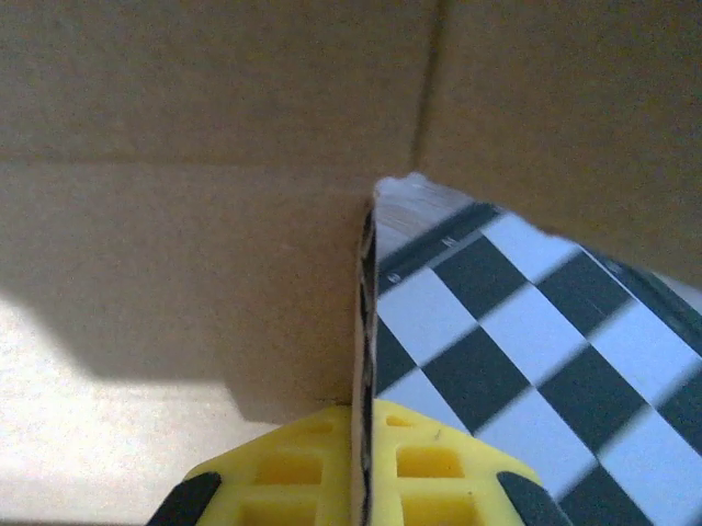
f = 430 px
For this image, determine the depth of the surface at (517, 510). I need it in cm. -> 5.4 cm
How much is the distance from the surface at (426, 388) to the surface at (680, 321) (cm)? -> 14.0 cm
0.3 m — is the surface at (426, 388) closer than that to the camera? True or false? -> True
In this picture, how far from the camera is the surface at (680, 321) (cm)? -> 22.2 cm
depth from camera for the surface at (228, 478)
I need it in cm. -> 6.3 cm
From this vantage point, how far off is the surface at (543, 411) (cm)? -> 20.0 cm
